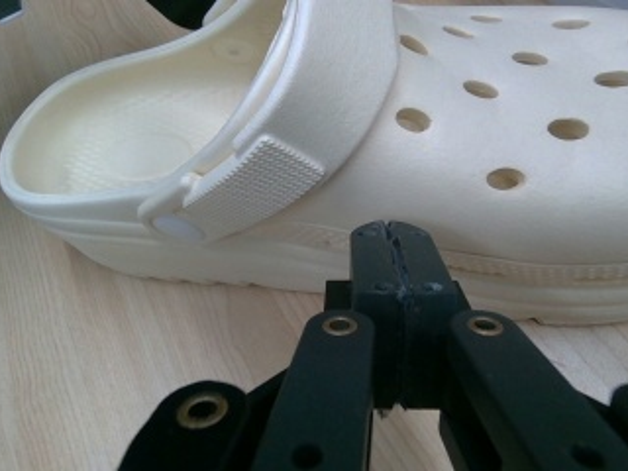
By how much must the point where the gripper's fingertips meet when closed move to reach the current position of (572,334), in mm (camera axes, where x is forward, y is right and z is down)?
(27, 69, 28)

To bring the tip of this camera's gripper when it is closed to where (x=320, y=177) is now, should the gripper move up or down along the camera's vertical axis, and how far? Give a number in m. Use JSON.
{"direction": "up", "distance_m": 0.022}

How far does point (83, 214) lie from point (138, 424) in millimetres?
81

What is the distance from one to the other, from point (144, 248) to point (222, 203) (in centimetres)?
7.1

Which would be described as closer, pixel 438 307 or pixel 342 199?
pixel 438 307

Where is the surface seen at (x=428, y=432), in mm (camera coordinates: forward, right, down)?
(138, 38, 65)

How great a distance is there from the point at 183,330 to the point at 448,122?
135 mm

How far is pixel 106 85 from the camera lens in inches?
7.47

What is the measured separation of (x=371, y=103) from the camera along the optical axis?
9.3 centimetres

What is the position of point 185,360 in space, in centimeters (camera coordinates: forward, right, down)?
(17.3, -5.0, 4.9)

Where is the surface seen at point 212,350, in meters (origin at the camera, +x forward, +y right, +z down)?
(0.172, -0.039, 0.045)

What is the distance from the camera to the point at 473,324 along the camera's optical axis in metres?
0.071

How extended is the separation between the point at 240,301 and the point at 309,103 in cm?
11.0

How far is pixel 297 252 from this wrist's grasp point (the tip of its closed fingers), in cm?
4.2

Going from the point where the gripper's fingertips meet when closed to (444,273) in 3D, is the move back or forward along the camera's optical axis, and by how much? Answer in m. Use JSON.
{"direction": "back", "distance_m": 0.031}

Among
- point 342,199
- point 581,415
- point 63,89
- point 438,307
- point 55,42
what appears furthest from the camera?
point 55,42

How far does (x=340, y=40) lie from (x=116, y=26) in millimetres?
260

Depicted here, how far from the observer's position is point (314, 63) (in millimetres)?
85

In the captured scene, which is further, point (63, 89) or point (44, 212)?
point (63, 89)

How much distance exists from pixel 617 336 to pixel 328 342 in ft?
0.395

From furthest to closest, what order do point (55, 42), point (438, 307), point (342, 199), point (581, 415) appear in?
point (55, 42) > point (342, 199) > point (438, 307) > point (581, 415)

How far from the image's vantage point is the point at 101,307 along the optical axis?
195mm

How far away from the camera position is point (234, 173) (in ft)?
0.317

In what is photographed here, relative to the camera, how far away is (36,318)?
0.202m

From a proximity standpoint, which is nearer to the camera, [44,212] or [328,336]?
[328,336]

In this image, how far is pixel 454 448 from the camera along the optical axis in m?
0.071

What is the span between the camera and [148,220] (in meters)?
0.142
